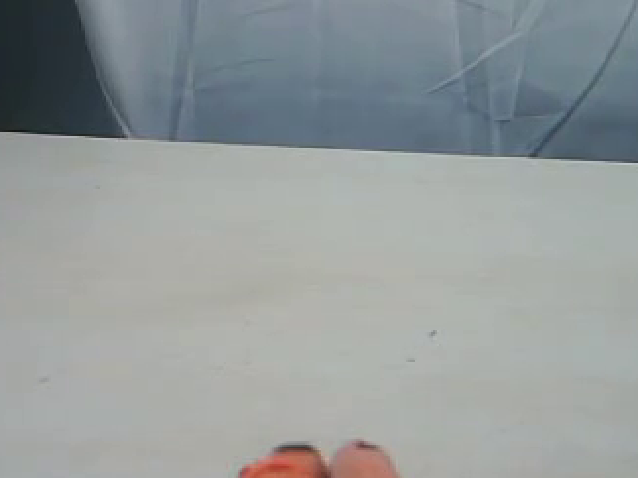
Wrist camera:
farther from camera: the point at [314, 203] than the point at [128, 380]? Return JSON.
Answer: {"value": true}
How far is the point at [581, 296] from me, looking through this camera (millimeters)? Return JSON.
Answer: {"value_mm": 527}
nearer the camera? the point at [424, 227] or the point at [95, 351]
Return JSON.
Answer: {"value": "point at [95, 351]"}
distance camera the point at [353, 376]
(Unit: millimeters) Return JSON.
Answer: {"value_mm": 452}
Determine whether the point at [71, 301] is positioned at a distance of less than 740 millimeters from the camera. Return JSON.
Answer: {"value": true}
